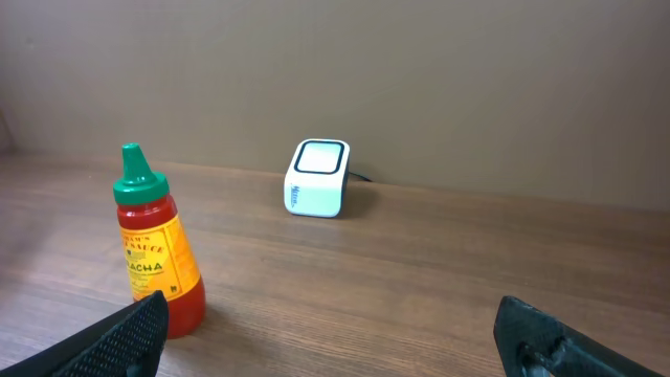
Input: Depth estimate for the point at x=651, y=106, please.
Output: approximately 0.481m
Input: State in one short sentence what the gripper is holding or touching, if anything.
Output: The gripper isn't holding or touching anything.
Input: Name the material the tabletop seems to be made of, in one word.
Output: Wood
Input: Say the depth of the plain beige-brown wall at x=472, y=85.
Output: approximately 0.531m
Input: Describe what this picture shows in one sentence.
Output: A red sauce bottle with a green cap and a yellow label stands on a brown wood-look surface near a small white box-shaped device, with a plain wall behind and two black gripper fingers at the bottom edge.
Input: What's the distance from my viewpoint to the point at x=68, y=122?
Output: approximately 0.790m
